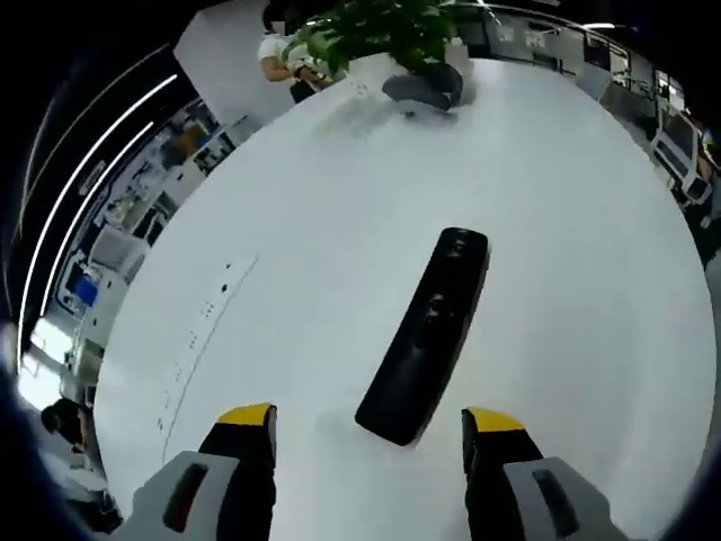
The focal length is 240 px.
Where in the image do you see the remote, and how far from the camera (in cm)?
(426, 335), 14.4 cm

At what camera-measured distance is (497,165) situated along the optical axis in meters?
0.220

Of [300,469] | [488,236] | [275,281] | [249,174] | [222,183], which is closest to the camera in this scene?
[300,469]

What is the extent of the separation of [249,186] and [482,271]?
419 mm

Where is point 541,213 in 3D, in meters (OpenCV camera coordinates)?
(0.158, -0.071, 0.174)

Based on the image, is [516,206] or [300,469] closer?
[300,469]

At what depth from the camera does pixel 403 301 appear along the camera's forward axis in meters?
0.174

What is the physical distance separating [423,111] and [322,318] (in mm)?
351

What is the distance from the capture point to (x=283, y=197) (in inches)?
11.93

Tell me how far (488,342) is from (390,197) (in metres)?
0.170

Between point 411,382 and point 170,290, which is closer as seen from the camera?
point 411,382

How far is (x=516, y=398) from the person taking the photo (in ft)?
0.386

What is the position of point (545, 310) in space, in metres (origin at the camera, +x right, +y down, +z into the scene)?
(0.123, 0.015, 0.137)

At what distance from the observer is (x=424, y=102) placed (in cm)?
27.4

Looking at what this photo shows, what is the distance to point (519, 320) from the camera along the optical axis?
14.0 centimetres

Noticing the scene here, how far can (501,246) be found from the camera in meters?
0.171

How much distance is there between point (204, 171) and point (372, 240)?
2.471 metres

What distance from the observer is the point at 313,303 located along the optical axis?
19.6 cm
